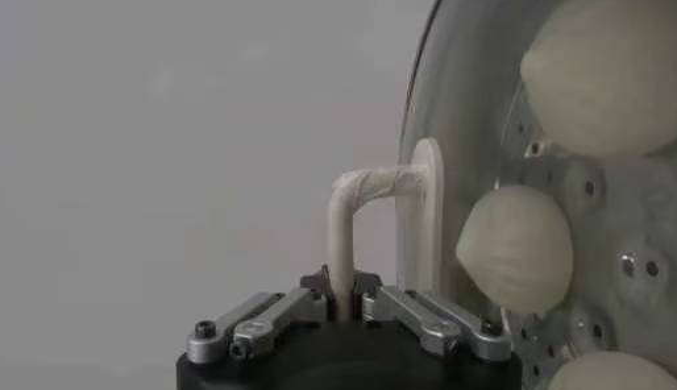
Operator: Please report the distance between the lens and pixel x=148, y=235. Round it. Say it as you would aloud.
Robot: Forty-two centimetres
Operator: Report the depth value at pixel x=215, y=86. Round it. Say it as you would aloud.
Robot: Forty-two centimetres
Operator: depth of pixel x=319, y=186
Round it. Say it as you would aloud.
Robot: Forty-five centimetres
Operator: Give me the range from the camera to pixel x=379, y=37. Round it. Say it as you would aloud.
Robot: Forty-six centimetres
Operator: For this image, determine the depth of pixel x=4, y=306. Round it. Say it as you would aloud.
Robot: Forty centimetres
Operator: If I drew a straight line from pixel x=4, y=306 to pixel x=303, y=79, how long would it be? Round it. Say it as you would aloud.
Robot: Thirty-six centimetres
